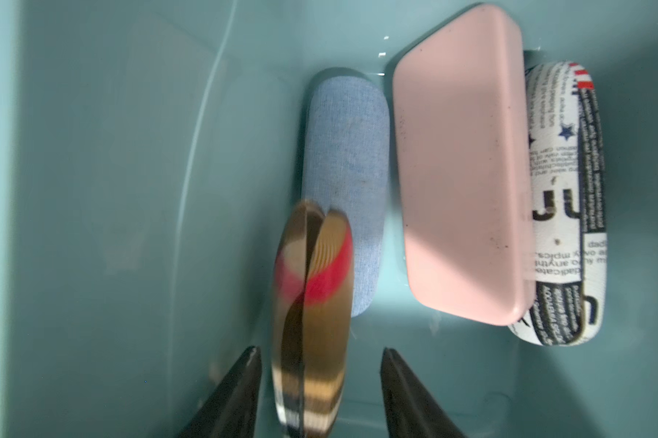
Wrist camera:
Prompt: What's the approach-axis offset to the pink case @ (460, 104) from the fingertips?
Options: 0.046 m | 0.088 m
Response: 0.088 m

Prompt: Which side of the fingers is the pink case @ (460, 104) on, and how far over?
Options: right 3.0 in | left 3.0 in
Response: right 3.0 in

